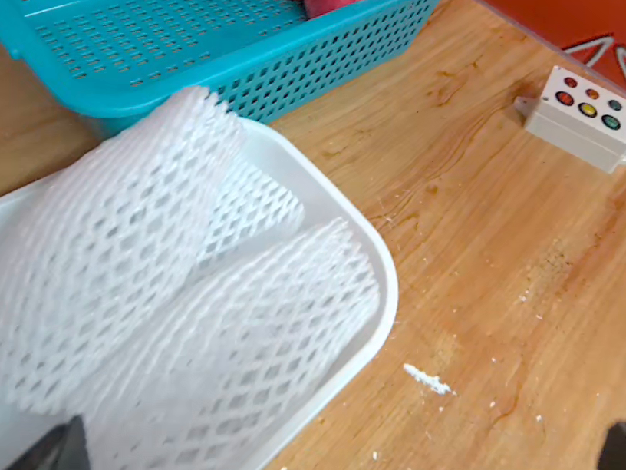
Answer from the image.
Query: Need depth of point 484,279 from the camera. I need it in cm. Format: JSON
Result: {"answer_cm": 34.7}
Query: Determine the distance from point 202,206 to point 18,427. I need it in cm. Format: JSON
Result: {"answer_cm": 12.6}
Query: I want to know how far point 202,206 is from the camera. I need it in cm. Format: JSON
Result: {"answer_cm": 24.2}
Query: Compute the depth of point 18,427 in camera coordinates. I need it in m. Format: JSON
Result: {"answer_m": 0.261}
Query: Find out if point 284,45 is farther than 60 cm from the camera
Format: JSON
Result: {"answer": false}
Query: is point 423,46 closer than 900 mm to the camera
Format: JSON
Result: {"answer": true}
